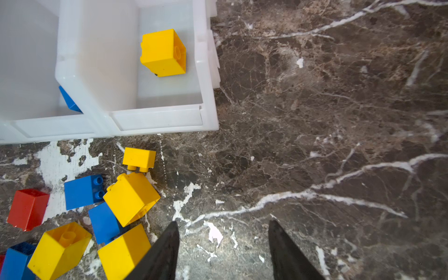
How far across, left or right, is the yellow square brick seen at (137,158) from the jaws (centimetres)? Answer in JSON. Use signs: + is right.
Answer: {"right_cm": -9.7}
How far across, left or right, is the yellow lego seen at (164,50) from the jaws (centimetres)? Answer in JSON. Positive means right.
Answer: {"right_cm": -6.0}
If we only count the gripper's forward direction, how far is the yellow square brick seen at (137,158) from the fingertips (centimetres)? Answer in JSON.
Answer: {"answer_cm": 9.5}
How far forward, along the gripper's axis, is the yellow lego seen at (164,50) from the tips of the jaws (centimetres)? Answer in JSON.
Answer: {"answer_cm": 13.0}
